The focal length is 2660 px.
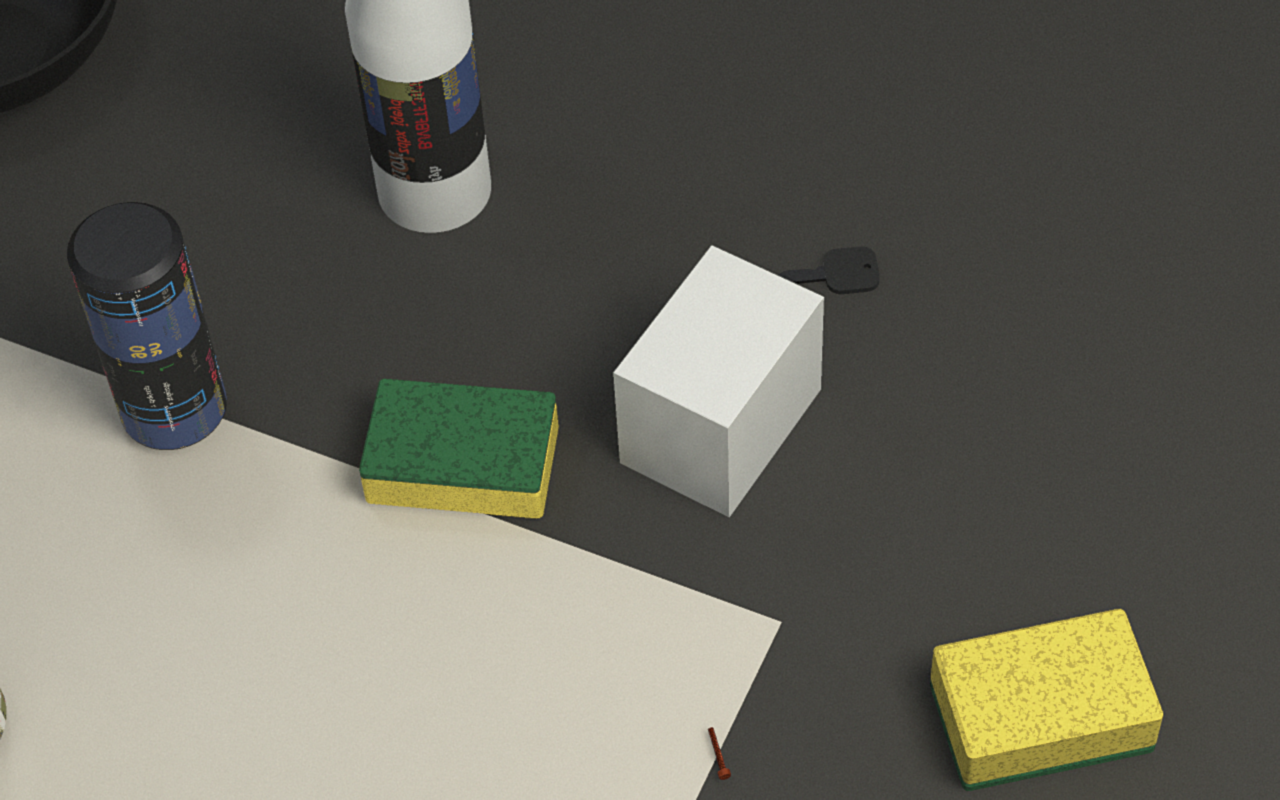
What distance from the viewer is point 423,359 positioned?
134.0cm

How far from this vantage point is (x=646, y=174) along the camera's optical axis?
1406mm

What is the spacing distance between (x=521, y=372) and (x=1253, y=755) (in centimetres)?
40.1

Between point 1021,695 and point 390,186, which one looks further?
point 390,186

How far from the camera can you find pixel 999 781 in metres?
1.186

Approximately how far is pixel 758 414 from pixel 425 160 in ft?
0.746

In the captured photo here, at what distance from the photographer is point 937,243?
1.372 metres

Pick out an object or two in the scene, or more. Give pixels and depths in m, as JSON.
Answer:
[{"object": "bolt", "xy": [722, 767], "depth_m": 1.195}]

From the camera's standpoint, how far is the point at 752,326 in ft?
4.103

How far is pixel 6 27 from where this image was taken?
58.27 inches

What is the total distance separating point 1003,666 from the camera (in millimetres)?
1187

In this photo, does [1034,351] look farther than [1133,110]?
No

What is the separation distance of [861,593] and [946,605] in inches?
1.57

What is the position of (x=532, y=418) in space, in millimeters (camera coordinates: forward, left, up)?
(1281, 52, -9)

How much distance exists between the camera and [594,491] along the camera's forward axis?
1290 millimetres

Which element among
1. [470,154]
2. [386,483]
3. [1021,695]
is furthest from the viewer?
[470,154]

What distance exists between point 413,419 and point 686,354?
0.140 metres

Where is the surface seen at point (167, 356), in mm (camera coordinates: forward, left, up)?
(1250, 222, 20)
